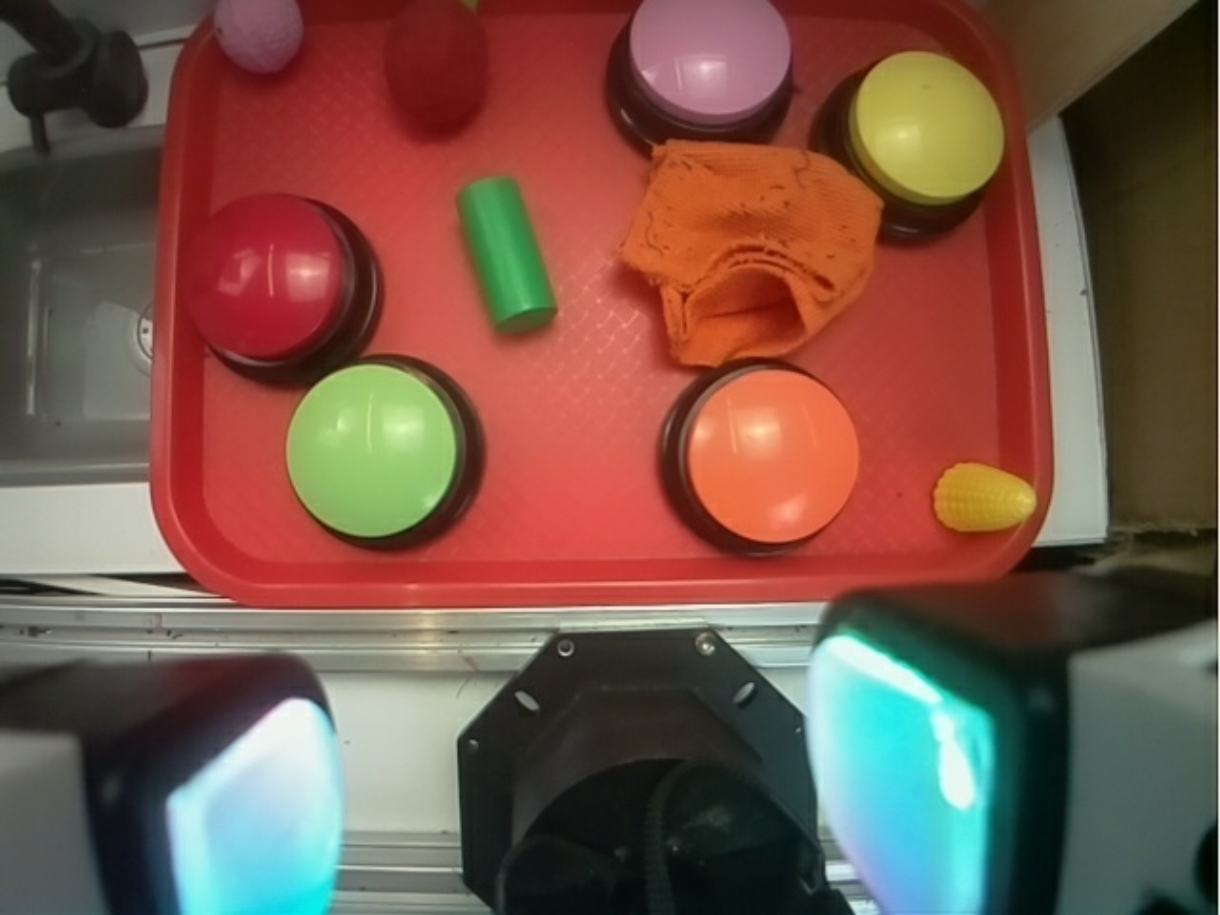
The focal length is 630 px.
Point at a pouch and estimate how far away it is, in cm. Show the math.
Position in the image: (748, 248)
Edges: (622, 247), (871, 267)
Apparent size = √((871 − 622)² + (267 − 247)²) = 250 px
Real size ≈ 10.9 cm
Depth = focal length × real size / apparent size = 630 × 10.9 / 250 = 27.5 cm
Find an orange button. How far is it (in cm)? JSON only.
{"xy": [767, 454], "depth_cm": 25.5}
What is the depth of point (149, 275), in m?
0.29
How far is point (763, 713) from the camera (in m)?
0.26
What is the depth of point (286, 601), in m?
0.27
